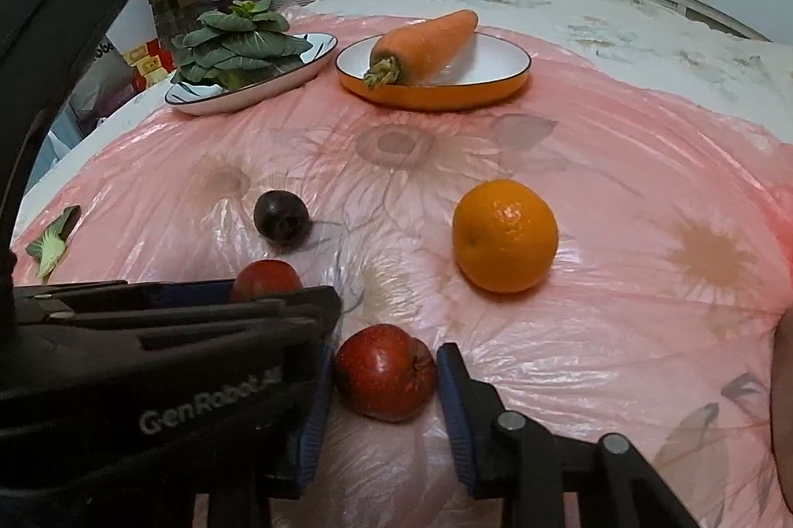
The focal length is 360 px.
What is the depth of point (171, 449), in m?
0.043
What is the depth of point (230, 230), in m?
0.171
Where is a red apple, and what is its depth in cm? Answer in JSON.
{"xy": [383, 369], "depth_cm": 10.0}
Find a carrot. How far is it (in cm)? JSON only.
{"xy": [409, 55], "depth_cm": 22.0}
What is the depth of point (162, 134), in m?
0.261
